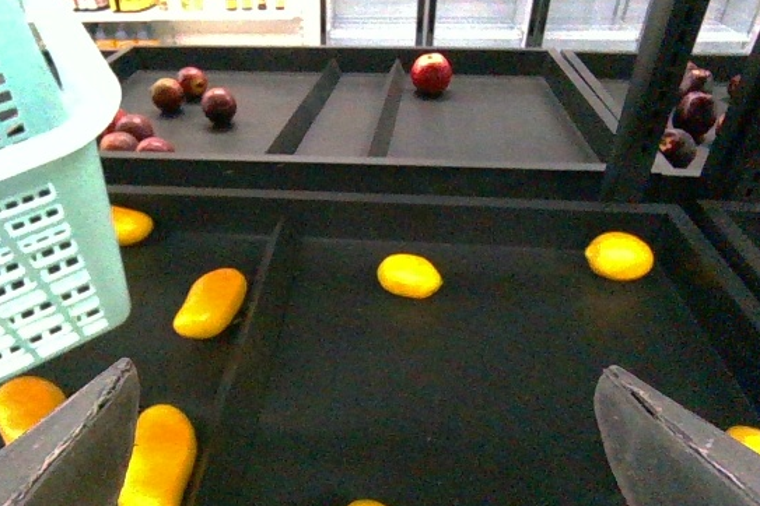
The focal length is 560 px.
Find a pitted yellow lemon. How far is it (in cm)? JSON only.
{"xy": [617, 255], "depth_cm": 76.0}
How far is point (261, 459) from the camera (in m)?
0.55
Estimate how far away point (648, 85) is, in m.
0.73
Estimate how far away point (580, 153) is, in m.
1.08
